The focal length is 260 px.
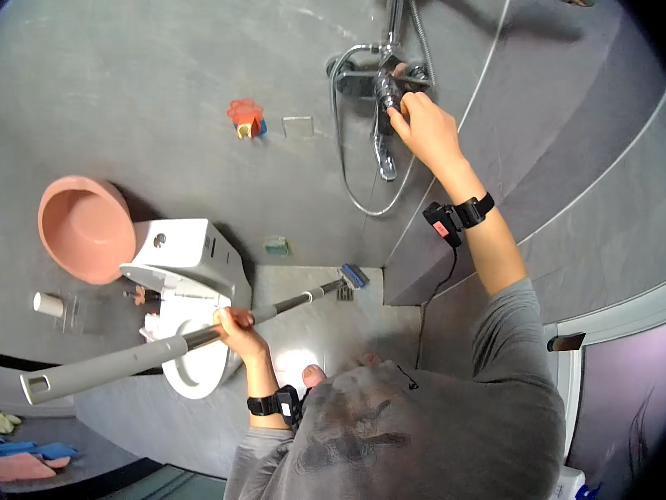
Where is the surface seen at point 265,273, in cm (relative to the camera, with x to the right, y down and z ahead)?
(-37.7, 13.2, 139.9)

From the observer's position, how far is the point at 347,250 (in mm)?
1215

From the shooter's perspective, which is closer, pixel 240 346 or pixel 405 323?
pixel 240 346

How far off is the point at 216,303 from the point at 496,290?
986 millimetres

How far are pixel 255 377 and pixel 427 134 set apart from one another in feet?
1.428

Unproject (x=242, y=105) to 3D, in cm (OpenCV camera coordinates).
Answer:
(-18.4, -30.5, 45.2)

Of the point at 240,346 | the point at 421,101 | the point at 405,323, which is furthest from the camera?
the point at 405,323

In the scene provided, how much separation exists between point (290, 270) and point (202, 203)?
68.4 cm

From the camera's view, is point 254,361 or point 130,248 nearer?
point 254,361

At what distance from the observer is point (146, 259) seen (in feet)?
2.278

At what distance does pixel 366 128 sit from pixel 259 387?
554 mm

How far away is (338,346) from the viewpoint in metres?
1.216

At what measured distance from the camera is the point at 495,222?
0.943 ft

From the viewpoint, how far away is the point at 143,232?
902 millimetres

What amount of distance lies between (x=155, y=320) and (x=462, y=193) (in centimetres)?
120.9

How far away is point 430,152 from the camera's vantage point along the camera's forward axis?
11.86 inches

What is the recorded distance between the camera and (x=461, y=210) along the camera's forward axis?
30.9cm

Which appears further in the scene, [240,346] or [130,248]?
[130,248]

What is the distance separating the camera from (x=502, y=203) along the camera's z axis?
0.393 meters

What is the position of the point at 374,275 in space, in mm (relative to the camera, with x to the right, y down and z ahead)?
(230, 140, 1399)

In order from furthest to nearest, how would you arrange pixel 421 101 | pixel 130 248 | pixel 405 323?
pixel 405 323
pixel 130 248
pixel 421 101

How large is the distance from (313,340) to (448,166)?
3.665ft

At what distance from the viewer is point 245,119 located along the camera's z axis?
1.585 ft
